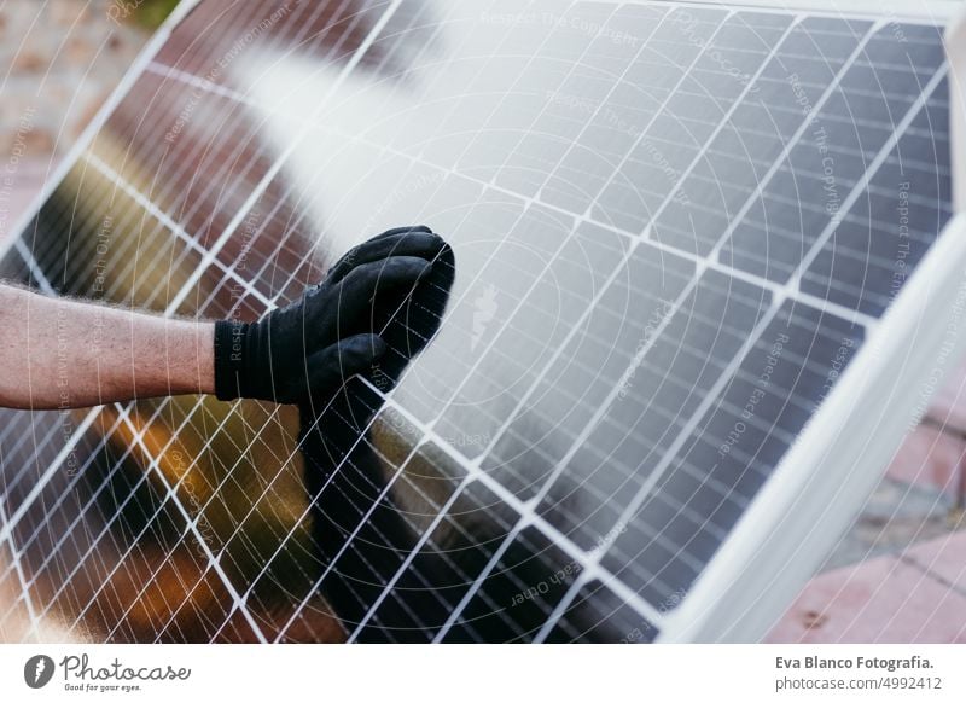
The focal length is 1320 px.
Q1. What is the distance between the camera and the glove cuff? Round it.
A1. In this image, the depth of the glove cuff is roughly 1.06 metres.

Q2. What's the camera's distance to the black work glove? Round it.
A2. The camera sees the black work glove at a depth of 1.02 metres.

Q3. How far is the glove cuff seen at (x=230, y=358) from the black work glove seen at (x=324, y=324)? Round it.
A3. As the crow flies, the glove cuff seen at (x=230, y=358) to the black work glove seen at (x=324, y=324) is 0.10 metres.

